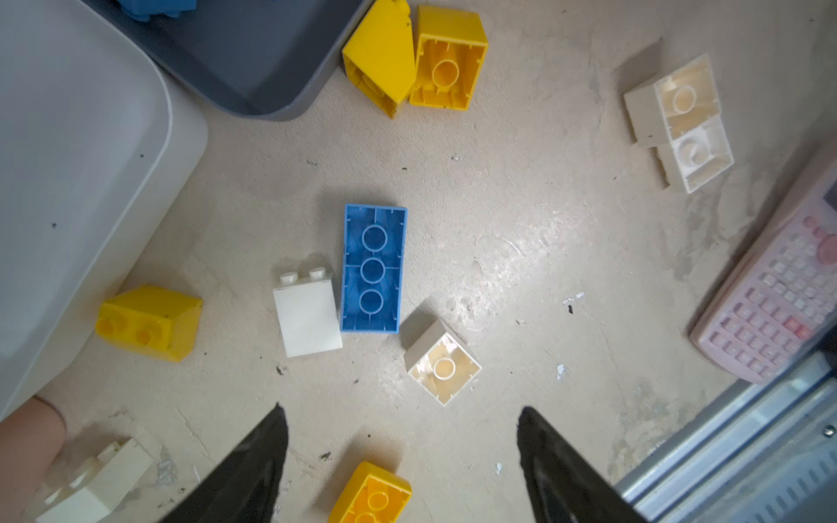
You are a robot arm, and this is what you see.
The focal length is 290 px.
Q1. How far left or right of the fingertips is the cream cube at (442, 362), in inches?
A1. 1.0 in right

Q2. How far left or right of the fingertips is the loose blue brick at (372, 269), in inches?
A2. 0.6 in left

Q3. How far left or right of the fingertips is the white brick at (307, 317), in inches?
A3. 2.0 in left

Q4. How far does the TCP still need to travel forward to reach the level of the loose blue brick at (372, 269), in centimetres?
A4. approximately 7.6 cm

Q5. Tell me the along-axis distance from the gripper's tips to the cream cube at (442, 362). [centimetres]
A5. approximately 6.2 cm

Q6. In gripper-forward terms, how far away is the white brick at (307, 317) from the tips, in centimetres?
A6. approximately 6.8 cm

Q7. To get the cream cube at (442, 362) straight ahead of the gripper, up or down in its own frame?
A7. down

